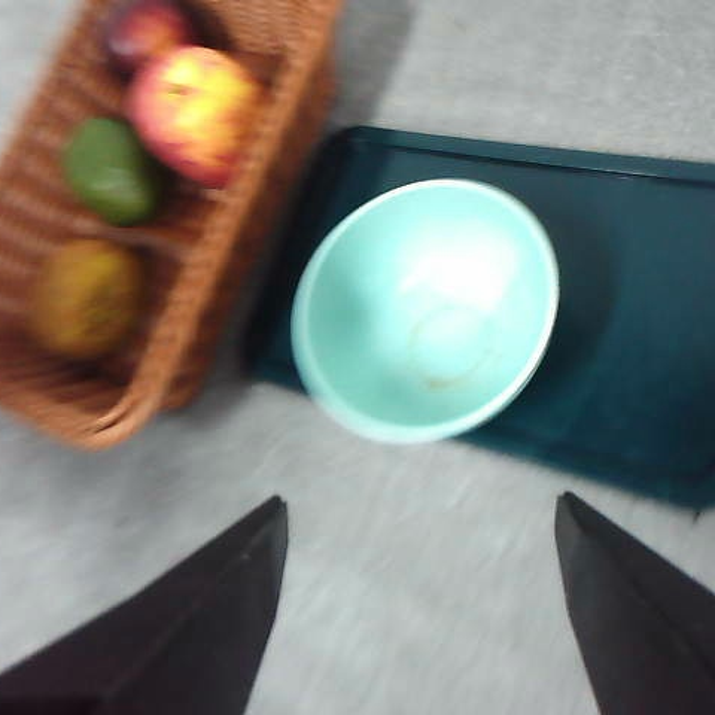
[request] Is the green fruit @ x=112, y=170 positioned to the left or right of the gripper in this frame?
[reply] left
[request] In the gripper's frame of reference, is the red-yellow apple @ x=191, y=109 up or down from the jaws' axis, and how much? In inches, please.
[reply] up: 2.5 in
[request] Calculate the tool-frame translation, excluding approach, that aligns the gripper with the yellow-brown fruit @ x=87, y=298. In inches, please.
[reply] left: 7.1 in; down: 1.2 in
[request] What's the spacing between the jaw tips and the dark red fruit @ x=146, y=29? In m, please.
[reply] 0.391 m
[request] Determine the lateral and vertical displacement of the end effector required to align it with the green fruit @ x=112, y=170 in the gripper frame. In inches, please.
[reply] left: 6.8 in; up: 1.3 in
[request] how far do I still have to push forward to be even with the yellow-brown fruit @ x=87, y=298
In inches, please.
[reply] 9.8 in
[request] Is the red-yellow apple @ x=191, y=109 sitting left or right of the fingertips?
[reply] left
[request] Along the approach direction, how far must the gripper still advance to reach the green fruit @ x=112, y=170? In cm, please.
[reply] 28.9 cm
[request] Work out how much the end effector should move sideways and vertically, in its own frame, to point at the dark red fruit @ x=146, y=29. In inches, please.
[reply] left: 6.4 in; up: 4.3 in
